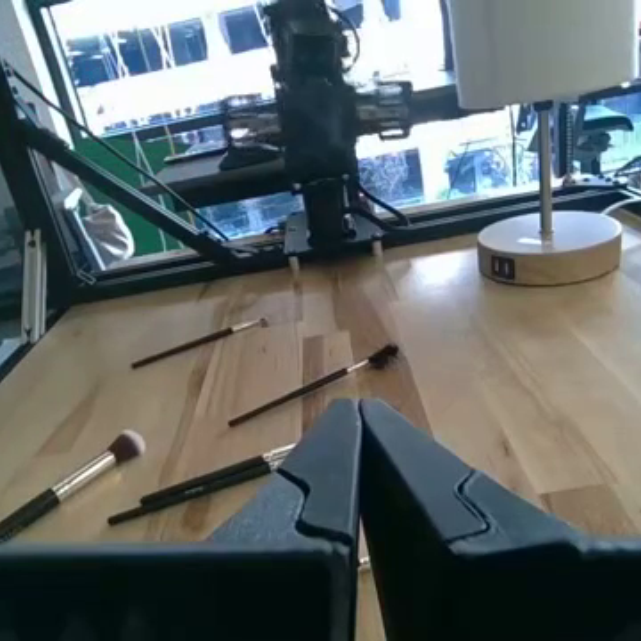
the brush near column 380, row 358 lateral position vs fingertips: 4.8cm right.
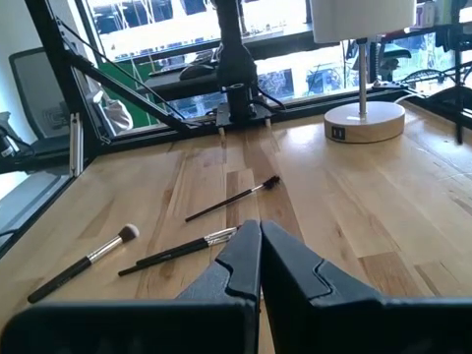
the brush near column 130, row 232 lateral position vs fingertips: 14.3cm left.
